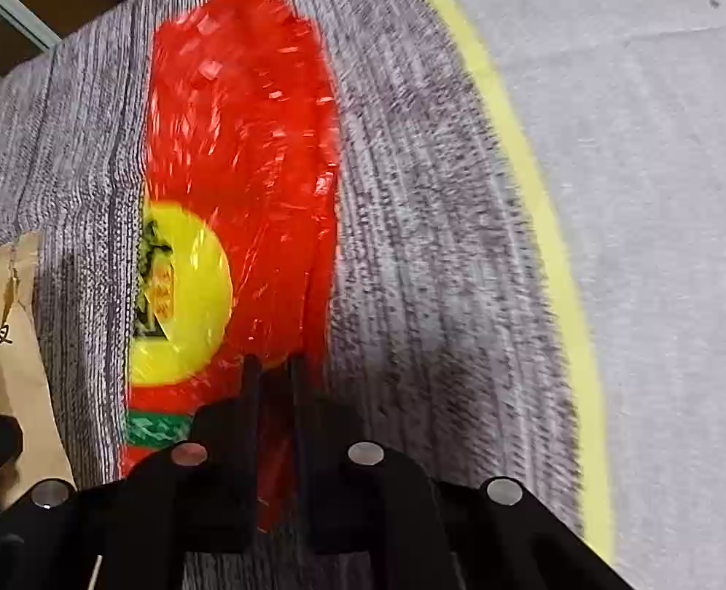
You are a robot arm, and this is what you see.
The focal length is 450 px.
camera range to pixel [646, 147] - 14 cm
camera range to pixel [605, 153] - 14 cm
camera range to pixel [35, 110] - 22 cm
